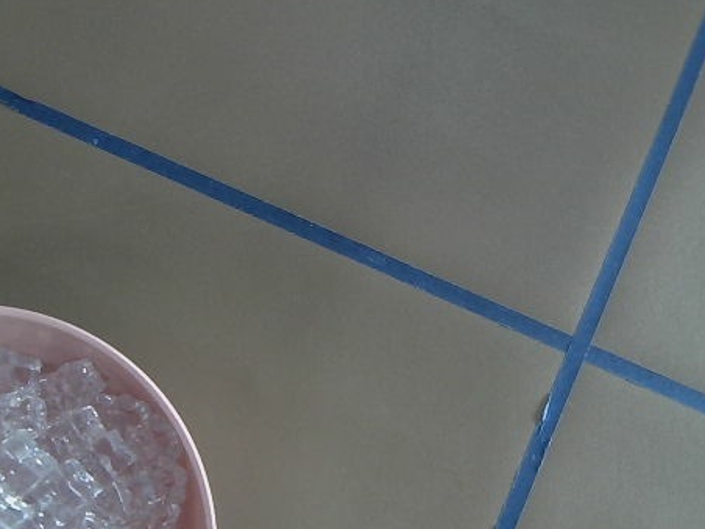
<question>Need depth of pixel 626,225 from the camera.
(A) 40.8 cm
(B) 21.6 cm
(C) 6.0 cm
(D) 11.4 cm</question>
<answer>A</answer>
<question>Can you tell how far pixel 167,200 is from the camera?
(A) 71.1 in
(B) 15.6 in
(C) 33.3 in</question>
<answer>B</answer>
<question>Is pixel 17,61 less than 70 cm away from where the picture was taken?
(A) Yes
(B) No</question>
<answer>A</answer>
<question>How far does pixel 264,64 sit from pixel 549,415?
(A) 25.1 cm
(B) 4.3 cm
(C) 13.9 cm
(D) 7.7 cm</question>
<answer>A</answer>
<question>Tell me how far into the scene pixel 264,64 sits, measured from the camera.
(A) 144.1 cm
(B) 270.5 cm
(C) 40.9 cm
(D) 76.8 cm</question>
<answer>C</answer>
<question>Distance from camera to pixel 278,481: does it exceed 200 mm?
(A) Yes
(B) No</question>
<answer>A</answer>
